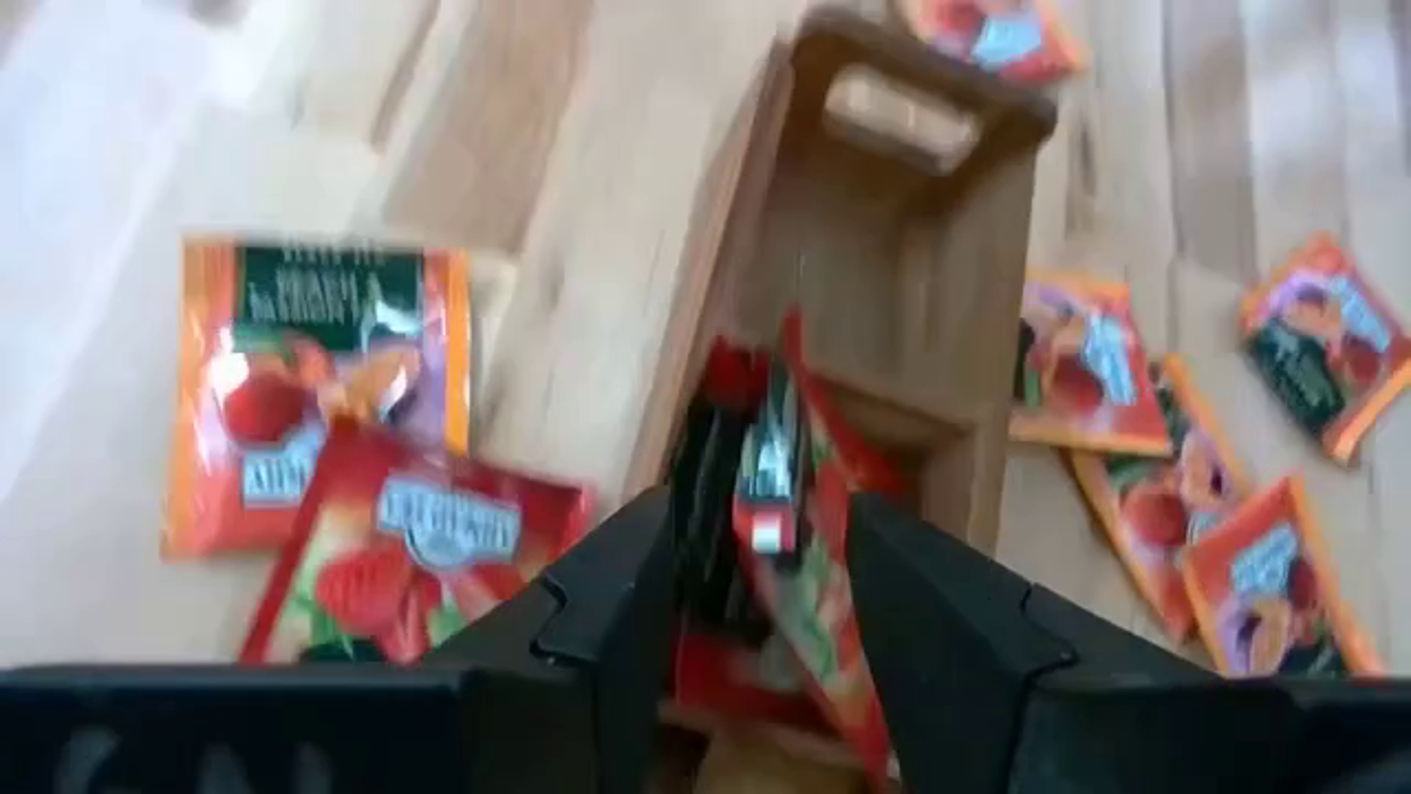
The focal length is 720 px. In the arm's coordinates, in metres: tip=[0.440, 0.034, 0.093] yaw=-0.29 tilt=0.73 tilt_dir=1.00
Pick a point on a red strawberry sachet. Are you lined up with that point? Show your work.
Red strawberry sachet: at (1085, 395)
Where the gripper would land if lowered vertically: (728, 554)
Gap right in the picture ≈ 0.130 m
Gap up in the picture ≈ 0.060 m
Picture right, in the arm's axes = (cos(yaw), sin(yaw)) = (cos(-0.29), sin(-0.29)) = (0.958, -0.286)
Picture up, in the arm's axes = (-sin(yaw), cos(yaw)) = (0.286, 0.958)
Move = gap right × picture right + gap up × picture up = 0.130 × (0.958, -0.286) + 0.060 × (0.286, 0.958) = (0.142, 0.020) m
Goal = tip + move = (0.440, 0.034) + (0.142, 0.020) = (0.582, 0.054) m
Length of the move = √(0.142² + 0.020²) = 0.143 m
Lined up (within 0.02 m)? 0.143 ≥ 0.02, so no
